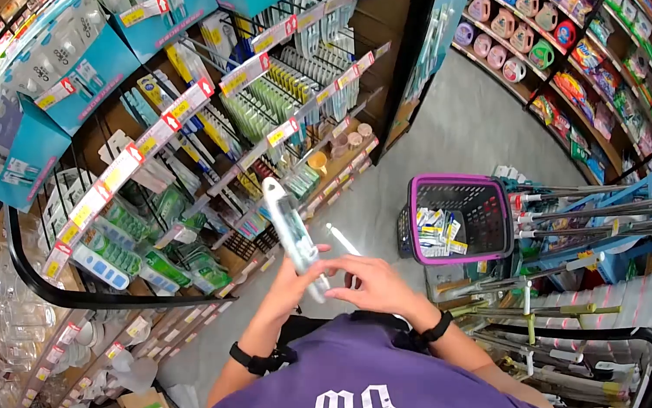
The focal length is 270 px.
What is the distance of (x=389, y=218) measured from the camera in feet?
5.61

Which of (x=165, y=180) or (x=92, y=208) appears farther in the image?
(x=165, y=180)

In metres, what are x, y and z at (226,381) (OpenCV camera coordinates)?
(-0.162, 0.310, 0.364)

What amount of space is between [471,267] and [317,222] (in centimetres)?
110.1

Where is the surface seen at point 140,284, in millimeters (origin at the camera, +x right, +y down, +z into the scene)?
(-574, 264, 669)

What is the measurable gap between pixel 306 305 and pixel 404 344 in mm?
1239

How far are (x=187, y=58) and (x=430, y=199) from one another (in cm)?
149.8

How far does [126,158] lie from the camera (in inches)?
13.05

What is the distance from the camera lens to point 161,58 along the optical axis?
1.674 feet

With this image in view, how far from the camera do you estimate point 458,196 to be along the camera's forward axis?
4.972 feet

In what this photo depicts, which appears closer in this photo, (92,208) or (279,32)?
(92,208)

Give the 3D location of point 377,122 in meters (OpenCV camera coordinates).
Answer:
(0.273, -0.418, 1.330)

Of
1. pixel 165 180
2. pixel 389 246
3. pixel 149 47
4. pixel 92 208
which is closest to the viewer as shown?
pixel 92 208

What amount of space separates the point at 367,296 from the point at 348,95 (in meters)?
0.75

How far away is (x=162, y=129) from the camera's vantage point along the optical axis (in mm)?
364

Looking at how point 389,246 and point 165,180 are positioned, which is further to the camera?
point 389,246

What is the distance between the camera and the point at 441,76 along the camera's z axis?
84.34 inches

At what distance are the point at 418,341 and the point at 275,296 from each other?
258 millimetres

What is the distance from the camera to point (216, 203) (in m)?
1.23

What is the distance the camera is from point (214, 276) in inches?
40.13

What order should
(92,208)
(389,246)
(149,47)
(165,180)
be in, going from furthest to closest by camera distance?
1. (389,246)
2. (165,180)
3. (149,47)
4. (92,208)

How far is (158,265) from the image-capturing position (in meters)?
0.70

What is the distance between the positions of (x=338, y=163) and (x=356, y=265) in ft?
3.28
